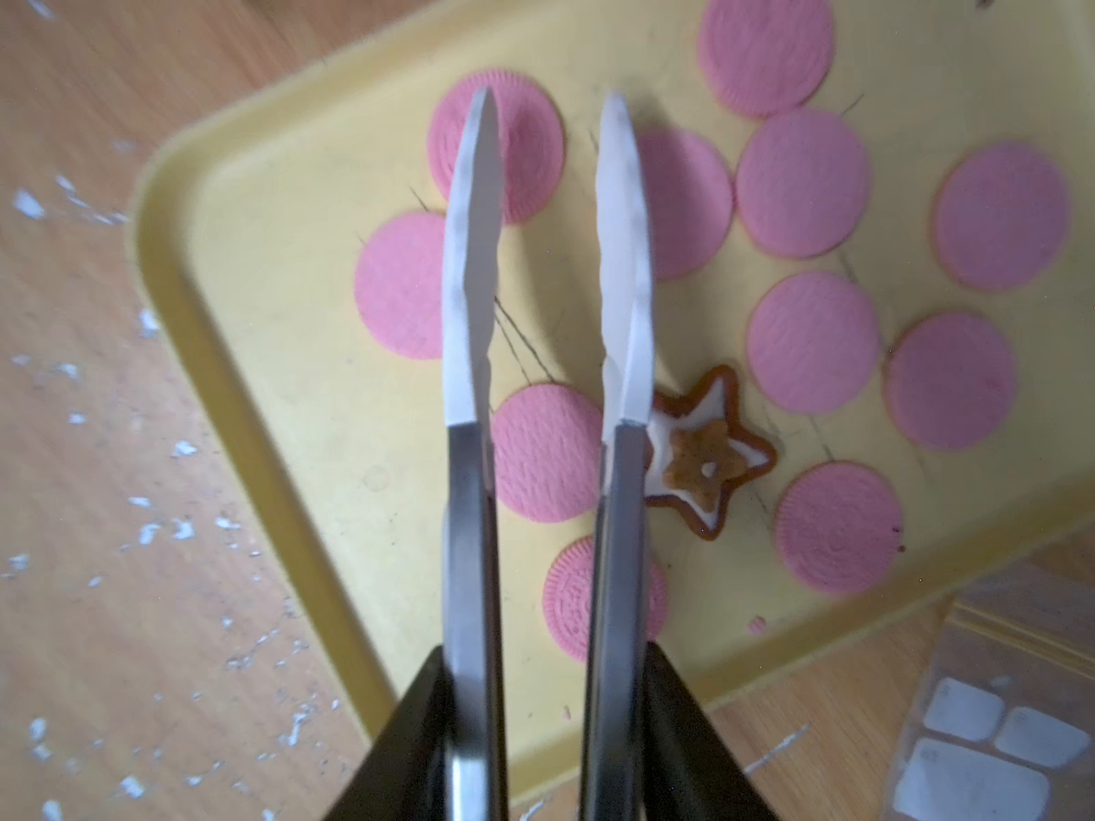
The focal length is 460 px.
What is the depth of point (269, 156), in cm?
14.5
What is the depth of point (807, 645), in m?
0.156
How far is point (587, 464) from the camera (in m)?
0.153
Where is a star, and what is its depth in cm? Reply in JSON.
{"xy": [710, 454], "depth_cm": 13.9}
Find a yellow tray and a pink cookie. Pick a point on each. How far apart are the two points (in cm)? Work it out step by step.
Yellow tray: at (267, 192), depth ≈ 14.6 cm
Pink cookie: at (952, 371), depth ≈ 15.4 cm
Difference in the image plane ≈ 23.1 cm
Depth difference = 15.4 - 14.6 = 0.8 cm
Distance = √(difference in the image plane² + depth difference²) = √(23.1² + 0.8²) = 23.1 cm
